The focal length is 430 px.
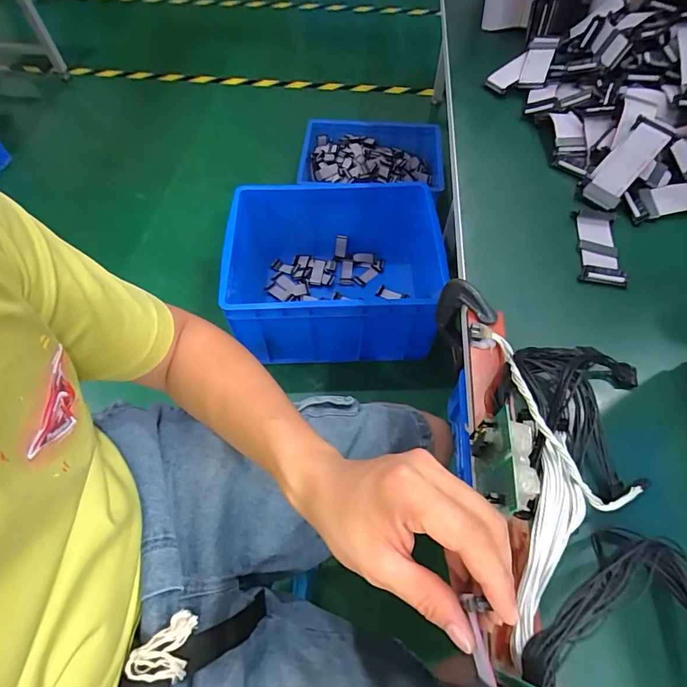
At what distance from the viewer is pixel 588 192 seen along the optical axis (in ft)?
1.514

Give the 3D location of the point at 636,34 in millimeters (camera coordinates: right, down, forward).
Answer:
(362, -384, 511)

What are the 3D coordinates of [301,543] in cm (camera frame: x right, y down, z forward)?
(-5.0, 23.3, 51.4)

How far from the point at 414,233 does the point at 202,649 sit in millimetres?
1149

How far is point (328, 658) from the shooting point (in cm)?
48.1

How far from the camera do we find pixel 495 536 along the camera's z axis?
0.242 metres

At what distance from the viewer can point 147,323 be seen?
0.363 meters

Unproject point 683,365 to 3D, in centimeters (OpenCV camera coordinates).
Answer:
(29.4, 1.8, 37.6)

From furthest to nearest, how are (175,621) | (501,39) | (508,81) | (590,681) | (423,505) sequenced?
(501,39) → (508,81) → (175,621) → (590,681) → (423,505)

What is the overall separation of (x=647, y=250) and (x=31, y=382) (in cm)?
54.2

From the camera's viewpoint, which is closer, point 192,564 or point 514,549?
point 514,549

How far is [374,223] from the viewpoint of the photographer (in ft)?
4.322

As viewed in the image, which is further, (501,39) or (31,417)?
(501,39)

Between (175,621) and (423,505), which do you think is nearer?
(423,505)

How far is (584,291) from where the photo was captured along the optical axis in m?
0.419

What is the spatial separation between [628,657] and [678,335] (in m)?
0.269

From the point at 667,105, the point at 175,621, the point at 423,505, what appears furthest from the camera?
the point at 667,105

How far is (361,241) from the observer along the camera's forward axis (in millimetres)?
1401

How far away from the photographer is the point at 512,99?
0.575 meters

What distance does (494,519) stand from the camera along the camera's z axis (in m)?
0.245

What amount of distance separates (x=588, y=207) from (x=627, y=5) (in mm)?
360

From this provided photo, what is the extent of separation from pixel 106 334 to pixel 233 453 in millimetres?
196

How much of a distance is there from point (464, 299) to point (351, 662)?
0.418 meters
